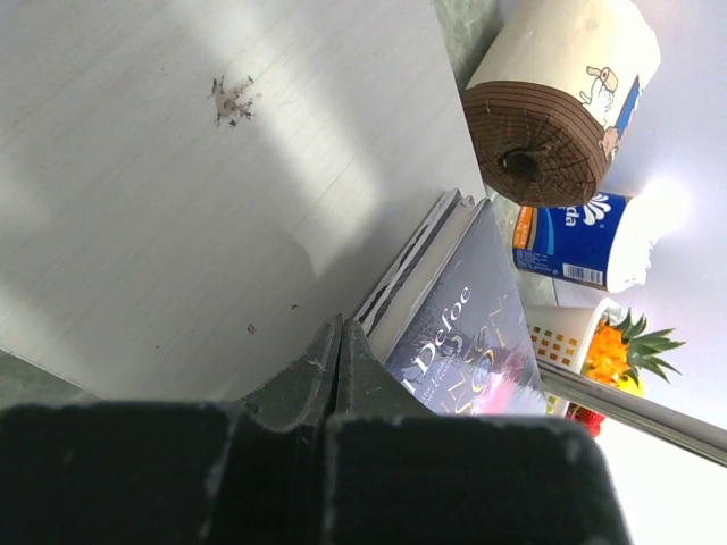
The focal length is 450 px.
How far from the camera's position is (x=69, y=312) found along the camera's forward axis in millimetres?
117

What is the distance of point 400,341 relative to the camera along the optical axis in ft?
0.545

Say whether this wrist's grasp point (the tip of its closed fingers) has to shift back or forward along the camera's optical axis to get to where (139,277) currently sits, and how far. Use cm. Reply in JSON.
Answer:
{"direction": "back", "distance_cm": 2.1}

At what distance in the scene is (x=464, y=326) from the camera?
0.205 meters

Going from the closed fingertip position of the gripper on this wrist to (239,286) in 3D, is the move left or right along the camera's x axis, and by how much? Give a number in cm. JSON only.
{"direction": "left", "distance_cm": 3.7}

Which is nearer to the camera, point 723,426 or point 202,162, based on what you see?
point 202,162

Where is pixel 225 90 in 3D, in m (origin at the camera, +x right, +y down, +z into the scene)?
(-0.041, -0.056, 0.133)

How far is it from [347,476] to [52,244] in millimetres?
112

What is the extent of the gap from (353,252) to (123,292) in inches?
3.78

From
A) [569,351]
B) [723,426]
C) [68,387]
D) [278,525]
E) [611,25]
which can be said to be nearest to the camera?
[278,525]

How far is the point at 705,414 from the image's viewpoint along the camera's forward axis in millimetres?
700

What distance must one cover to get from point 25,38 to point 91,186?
0.034 m

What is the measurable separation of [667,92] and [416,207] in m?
0.306

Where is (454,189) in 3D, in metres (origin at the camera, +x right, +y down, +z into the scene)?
(0.047, -0.044, 0.225)

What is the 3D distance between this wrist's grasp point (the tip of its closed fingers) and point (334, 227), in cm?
5.0

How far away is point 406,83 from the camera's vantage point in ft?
0.631

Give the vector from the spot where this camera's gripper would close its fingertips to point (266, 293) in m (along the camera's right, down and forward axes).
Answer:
(-0.030, -0.011, 0.016)

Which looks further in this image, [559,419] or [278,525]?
[278,525]

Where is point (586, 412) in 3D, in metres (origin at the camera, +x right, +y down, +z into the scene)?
(0.312, 0.191, 0.613)

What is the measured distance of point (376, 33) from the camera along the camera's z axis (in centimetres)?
17.2

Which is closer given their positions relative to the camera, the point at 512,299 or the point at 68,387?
the point at 68,387

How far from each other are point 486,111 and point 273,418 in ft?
0.912

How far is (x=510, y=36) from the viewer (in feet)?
1.012

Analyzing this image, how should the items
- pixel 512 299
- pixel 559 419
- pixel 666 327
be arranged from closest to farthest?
pixel 559 419, pixel 512 299, pixel 666 327

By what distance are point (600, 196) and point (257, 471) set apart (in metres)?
0.491

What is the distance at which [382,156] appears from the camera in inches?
7.61

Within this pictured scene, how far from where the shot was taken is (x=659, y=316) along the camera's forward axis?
58.1 centimetres
